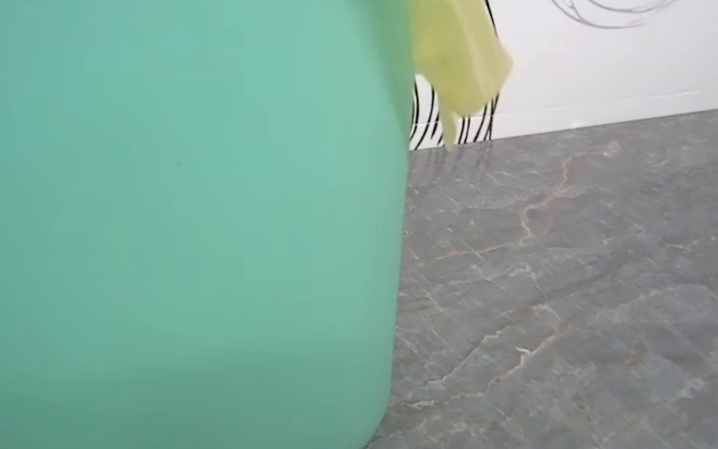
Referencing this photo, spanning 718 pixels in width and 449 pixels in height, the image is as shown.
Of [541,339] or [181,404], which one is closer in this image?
[181,404]

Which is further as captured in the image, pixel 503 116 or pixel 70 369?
pixel 503 116

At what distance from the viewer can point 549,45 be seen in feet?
1.738

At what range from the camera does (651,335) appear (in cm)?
28.3

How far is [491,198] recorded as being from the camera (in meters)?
0.414

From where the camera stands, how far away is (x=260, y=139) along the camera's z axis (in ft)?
0.353

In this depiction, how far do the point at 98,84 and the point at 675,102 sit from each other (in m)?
0.645

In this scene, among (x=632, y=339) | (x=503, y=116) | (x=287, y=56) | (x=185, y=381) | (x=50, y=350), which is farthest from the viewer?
(x=503, y=116)

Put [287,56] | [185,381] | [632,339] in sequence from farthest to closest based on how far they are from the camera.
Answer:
[632,339]
[185,381]
[287,56]

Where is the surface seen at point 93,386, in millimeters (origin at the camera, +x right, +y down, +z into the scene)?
(-83, 47, 141)

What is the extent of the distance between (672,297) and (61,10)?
1.123ft

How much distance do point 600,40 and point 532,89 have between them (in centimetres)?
7.9

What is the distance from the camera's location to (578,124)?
0.571 metres

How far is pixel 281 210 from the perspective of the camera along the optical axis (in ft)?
0.395

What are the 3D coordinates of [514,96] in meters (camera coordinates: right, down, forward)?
(0.168, -0.129, 0.546)

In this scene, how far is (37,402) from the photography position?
140 millimetres

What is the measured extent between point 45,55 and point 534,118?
1.772 feet

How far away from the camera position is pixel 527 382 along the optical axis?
257 millimetres

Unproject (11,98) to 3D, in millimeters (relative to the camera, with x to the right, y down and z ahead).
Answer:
(-68, -23, 91)

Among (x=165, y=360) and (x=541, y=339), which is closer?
(x=165, y=360)

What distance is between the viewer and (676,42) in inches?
21.71

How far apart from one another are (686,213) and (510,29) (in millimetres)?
242
